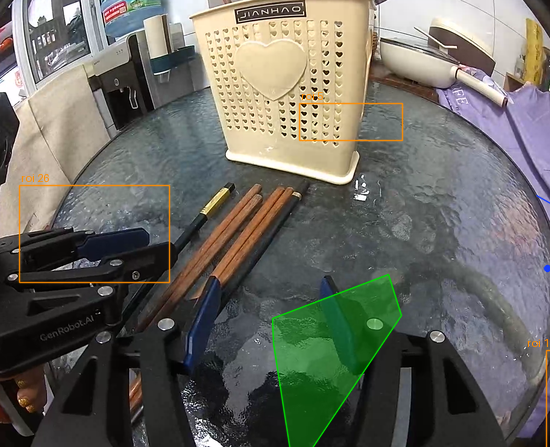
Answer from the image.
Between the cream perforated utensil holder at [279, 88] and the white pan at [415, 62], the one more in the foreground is the cream perforated utensil holder.
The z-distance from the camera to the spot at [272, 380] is 10 cm.
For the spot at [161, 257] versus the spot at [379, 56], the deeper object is the spot at [379, 56].
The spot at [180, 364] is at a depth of 6 cm.
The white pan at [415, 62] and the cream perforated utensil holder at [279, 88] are 61 cm apart.
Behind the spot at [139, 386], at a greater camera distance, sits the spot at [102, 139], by 70 cm.
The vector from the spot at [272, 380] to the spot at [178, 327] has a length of 6 cm.
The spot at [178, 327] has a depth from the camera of 7 cm.
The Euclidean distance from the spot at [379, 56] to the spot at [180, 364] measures 99 cm.
